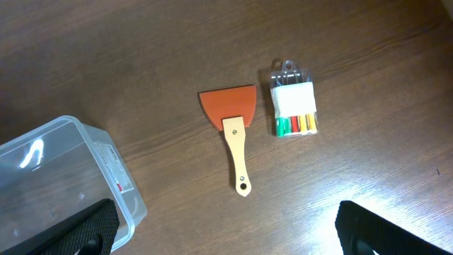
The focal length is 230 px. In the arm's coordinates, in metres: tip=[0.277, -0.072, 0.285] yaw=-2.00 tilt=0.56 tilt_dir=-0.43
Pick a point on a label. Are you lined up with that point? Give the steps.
Label: at (109, 156)
Where the gripper would land: (224, 170)
Gap right in the picture ~ -0.176 m
Gap up in the picture ~ 0.023 m
Picture right, in the arm's axes = (cos(yaw), sin(yaw)) = (cos(-2.00), sin(-2.00)) = (-0.416, -0.909)
Picture up, in the arm's axes = (-sin(yaw), cos(yaw)) = (0.909, -0.416)
Move = gap right * picture right + gap up * picture up = -0.176 * (-0.416, -0.909) + 0.023 * (0.909, -0.416) = (0.094, 0.150) m
Goal = tip + move = (0.277, -0.072) + (0.094, 0.150) = (0.371, 0.078) m
Distance to move = sqrt(0.094**2 + 0.150**2) = 0.177 m
Lined up (within 0.02 m)? 0.177 >= 0.02, so no
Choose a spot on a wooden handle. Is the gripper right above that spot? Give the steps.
Wooden handle: at (233, 123)
Where the gripper would land: (224, 170)
Gap right in the picture ~ 0.015 m
Gap up in the picture ~ 0.078 m
Picture right, in the arm's axes = (cos(yaw), sin(yaw)) = (cos(-2.00), sin(-2.00)) = (-0.416, -0.909)
Picture up, in the arm's axes = (-sin(yaw), cos(yaw)) = (0.909, -0.416)
Move = gap right * picture right + gap up * picture up = 0.015 * (-0.416, -0.909) + 0.078 * (0.909, -0.416) = (0.065, -0.046) m
Goal = tip + move = (0.277, -0.072) + (0.065, -0.046) = (0.342, -0.118) m
Distance to move = sqrt(0.065**2 + (-0.046)**2) = 0.080 m
Lined up (within 0.02 m)? 0.080 >= 0.02, so no
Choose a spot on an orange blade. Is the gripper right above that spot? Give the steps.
Orange blade: at (228, 103)
Where the gripper would land: (224, 170)
Gap right in the picture ~ 0.007 m
Gap up in the picture ~ 0.115 m
Picture right, in the arm's axes = (cos(yaw), sin(yaw)) = (cos(-2.00), sin(-2.00)) = (-0.416, -0.909)
Picture up, in the arm's axes = (-sin(yaw), cos(yaw)) = (0.909, -0.416)
Move = gap right * picture right + gap up * picture up = 0.007 * (-0.416, -0.909) + 0.115 * (0.909, -0.416) = (0.102, -0.054) m
Goal = tip + move = (0.277, -0.072) + (0.102, -0.054) = (0.379, -0.126) m
Distance to move = sqrt(0.102**2 + (-0.054)**2) = 0.115 m
Lined up (within 0.02 m)? 0.115 >= 0.02, so no
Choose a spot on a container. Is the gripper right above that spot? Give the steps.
Container: at (64, 169)
Where the gripper would land: (224, 170)
Gap right in the picture ~ -0.275 m
Gap up in the picture ~ -0.002 m
Picture right, in the arm's axes = (cos(yaw), sin(yaw)) = (cos(-2.00), sin(-2.00)) = (-0.416, -0.909)
Picture up, in the arm's axes = (-sin(yaw), cos(yaw)) = (0.909, -0.416)
Move = gap right * picture right + gap up * picture up = -0.275 * (-0.416, -0.909) + (-0.002) * (0.909, -0.416) = (0.113, 0.251) m
Goal = tip + move = (0.277, -0.072) + (0.113, 0.251) = (0.390, 0.179) m
Distance to move = sqrt(0.113**2 + 0.251**2) = 0.275 m
Lined up (within 0.02 m)? 0.275 >= 0.02, so no
